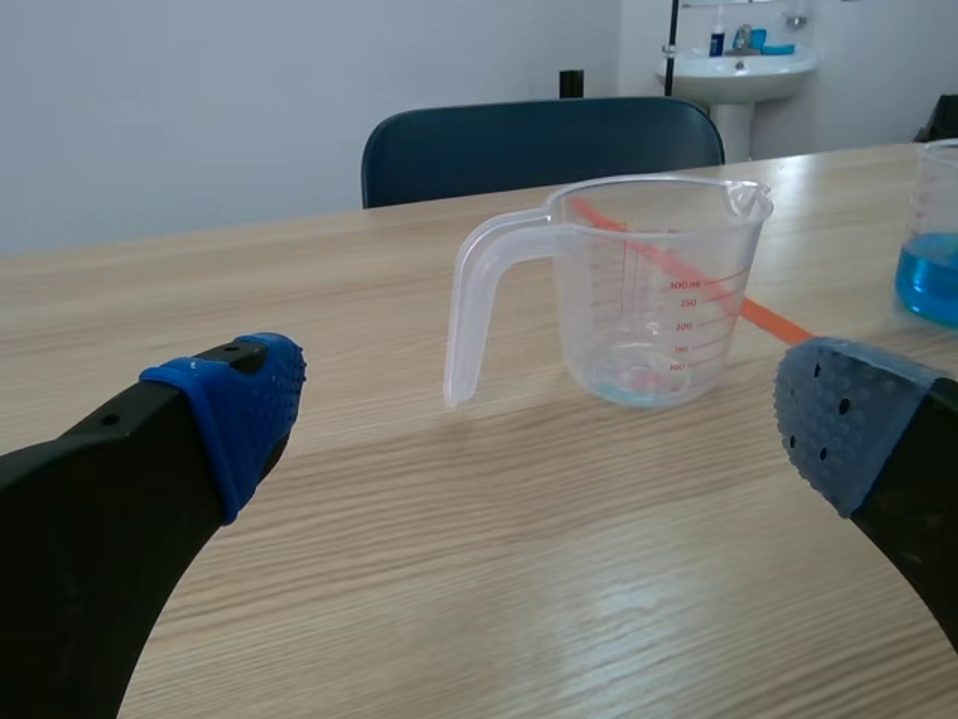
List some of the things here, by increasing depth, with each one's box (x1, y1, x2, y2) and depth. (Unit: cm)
- clear plastic measuring cup: [445, 175, 772, 406], 22.2 cm
- orange strip: [569, 198, 813, 345], 33.2 cm
- dark blue chair: [362, 97, 724, 208], 67.3 cm
- white sink: [674, 46, 817, 162], 207.0 cm
- blue bottle: [710, 6, 726, 57], 210.6 cm
- metal faucet: [726, 24, 760, 57], 211.3 cm

